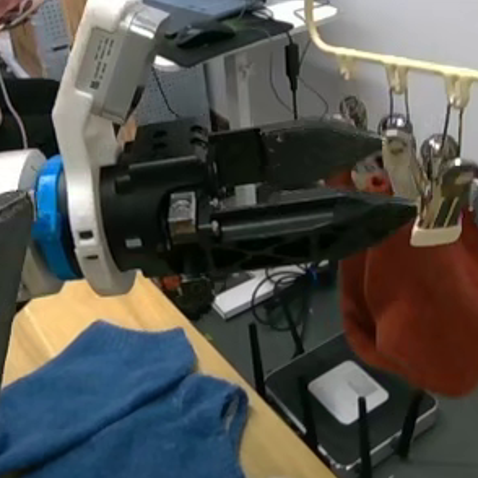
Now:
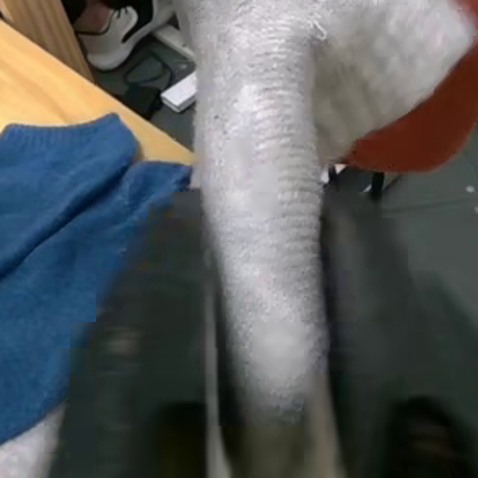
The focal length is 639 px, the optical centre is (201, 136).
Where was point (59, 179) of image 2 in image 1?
[129, 375]
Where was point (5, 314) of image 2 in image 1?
out of view
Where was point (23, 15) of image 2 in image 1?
hidden
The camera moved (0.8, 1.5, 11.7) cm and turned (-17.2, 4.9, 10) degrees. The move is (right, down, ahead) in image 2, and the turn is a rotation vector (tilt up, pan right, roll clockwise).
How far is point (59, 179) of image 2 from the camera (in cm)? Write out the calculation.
Match in image 1: (129, 375)
Lens distortion: small
Corrected for the turn = (129, 375) rotated by (17.2, -4.9, -10) degrees = (104, 188)
Parallax in x = 104 − 59 = 45 px
Pixels from centre = 104 − 201 = -97 px
Depth = (focal length × move right − pixels from centre × move ahead) / parallax = (639 × 0.8 − (-97) × 11.7) / 45 = (511.2 − (-1134.9)) / 45 = 1646.1 / 45 = 36.6 cm
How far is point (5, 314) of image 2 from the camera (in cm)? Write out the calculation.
Match in image 1: out of view, so can't triangulate
Estimated depth ≈ 31.3 cm
